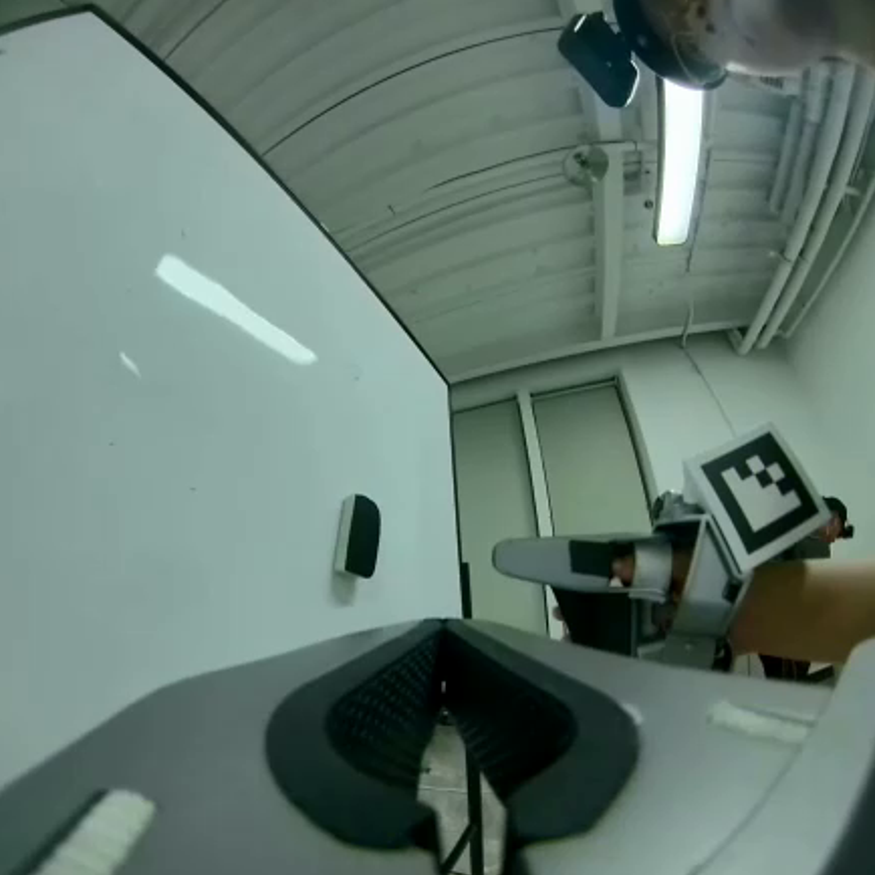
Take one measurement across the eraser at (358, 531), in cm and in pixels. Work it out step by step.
True size ~ 10.4 cm
Opposite edges: (353, 575), (363, 497)
Size in the image = sqrt((363 - 353)**2 + (575 - 497)**2) = 79 px
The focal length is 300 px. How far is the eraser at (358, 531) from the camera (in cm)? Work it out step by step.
Depth = focal length * true size / size in the image = 300 * 10.4 / 79 = 39.5 cm
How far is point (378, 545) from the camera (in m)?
0.413
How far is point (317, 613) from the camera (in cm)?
31.4
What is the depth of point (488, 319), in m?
1.954
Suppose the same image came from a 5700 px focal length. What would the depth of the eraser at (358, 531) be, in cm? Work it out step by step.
Depth = focal length * true size / size in the image = 5700 * 10.4 / 79 = 750.4 cm
